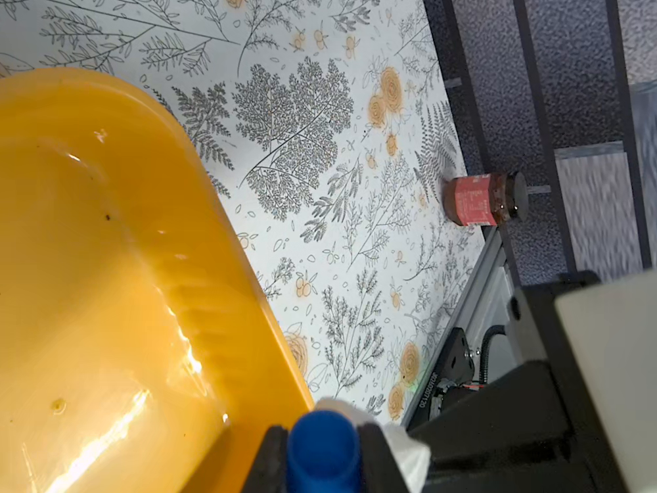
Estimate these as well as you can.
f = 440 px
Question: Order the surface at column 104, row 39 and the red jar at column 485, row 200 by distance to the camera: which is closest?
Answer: surface at column 104, row 39

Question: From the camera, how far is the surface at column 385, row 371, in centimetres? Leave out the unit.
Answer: 43.4

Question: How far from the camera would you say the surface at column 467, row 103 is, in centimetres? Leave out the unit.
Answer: 61.9

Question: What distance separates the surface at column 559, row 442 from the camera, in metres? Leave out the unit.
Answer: 0.141

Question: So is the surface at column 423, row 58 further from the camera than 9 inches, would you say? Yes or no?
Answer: Yes

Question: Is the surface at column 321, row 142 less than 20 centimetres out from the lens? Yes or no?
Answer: No

